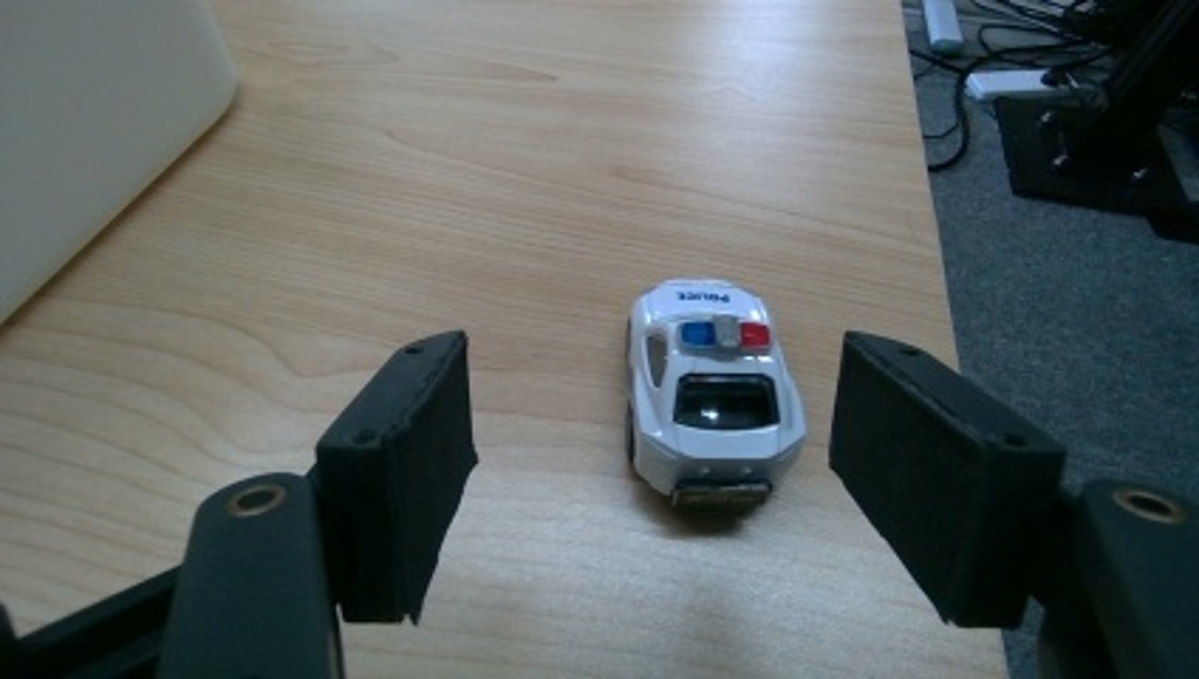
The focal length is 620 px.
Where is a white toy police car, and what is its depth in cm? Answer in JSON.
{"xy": [716, 394], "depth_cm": 14.1}
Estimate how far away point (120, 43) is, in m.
0.190
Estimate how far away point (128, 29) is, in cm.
19.1
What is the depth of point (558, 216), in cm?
21.5
